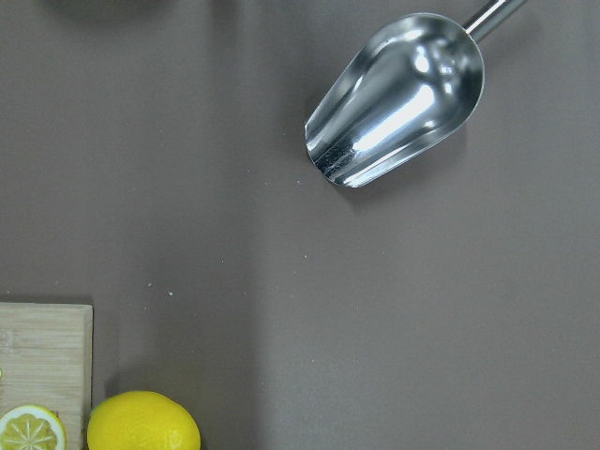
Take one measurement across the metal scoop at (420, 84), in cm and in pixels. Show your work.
Physical size ≈ 9.7 cm
Opposite edges: (371, 38), (462, 123)
Size in pixels = √((462 - 371)² + (123 - 38)²) = 125 px
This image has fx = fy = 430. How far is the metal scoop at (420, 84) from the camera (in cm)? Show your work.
Distance from the camera = focal length × physical size / size in pixels = 430 × 9.7 / 125 = 33.4 cm
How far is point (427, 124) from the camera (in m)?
0.339
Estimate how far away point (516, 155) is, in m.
0.364
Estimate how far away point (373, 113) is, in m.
0.343
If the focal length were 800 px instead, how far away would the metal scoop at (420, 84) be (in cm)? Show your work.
Distance from the camera = focal length × physical size / size in pixels = 800 × 9.7 / 125 = 62.1 cm
